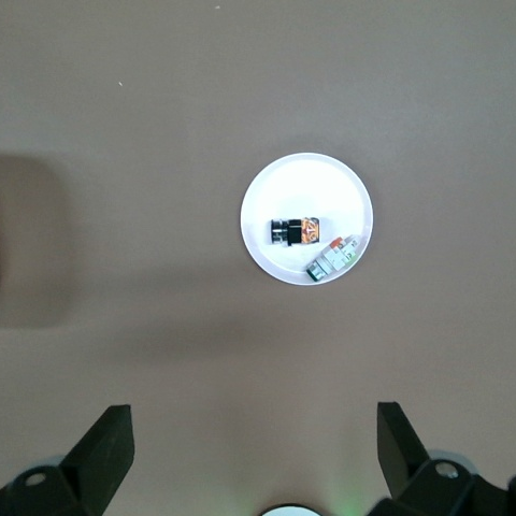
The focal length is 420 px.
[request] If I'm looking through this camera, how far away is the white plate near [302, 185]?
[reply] That's 58.7 cm.
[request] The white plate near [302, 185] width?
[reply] Best guess: 18.4 cm.
